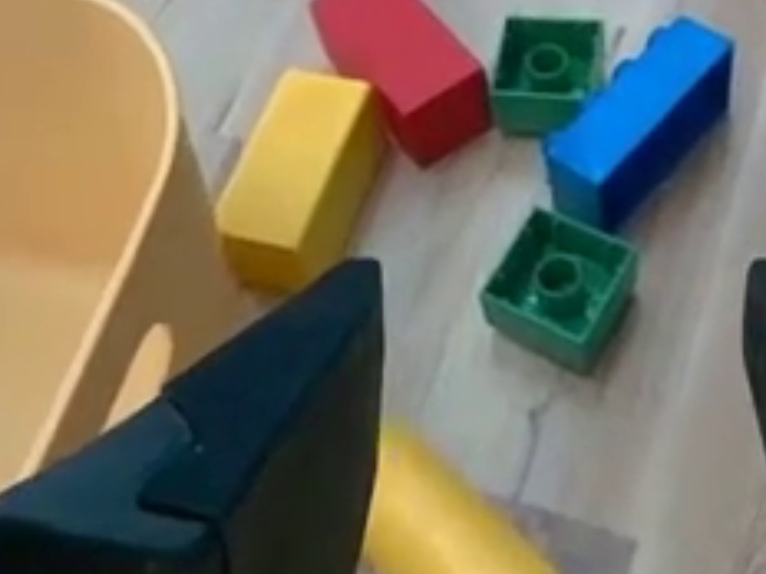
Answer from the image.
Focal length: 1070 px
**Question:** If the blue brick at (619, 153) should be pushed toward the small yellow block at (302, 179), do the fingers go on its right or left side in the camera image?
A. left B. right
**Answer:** B

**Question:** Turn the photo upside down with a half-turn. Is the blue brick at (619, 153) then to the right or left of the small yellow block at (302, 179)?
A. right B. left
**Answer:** B

